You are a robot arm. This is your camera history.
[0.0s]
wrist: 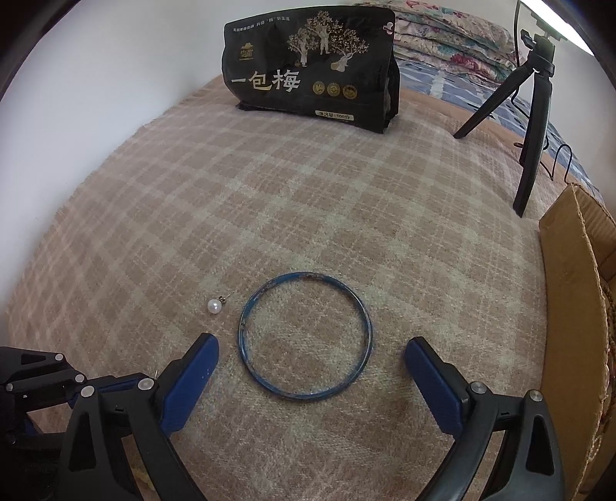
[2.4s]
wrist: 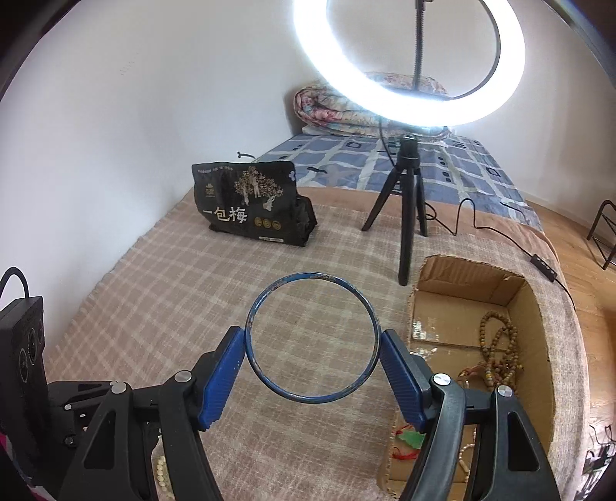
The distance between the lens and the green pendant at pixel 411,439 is 16.6 centimeters.
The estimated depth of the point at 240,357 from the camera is 10.6 centimeters.
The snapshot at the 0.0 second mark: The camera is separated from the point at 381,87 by 17.7 centimeters.
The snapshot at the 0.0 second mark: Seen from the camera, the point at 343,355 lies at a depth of 11.3 centimeters.
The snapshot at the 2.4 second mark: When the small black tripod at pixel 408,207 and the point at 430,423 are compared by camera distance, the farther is the small black tripod at pixel 408,207.
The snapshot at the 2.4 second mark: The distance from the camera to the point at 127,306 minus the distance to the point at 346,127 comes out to -61.1 centimeters.
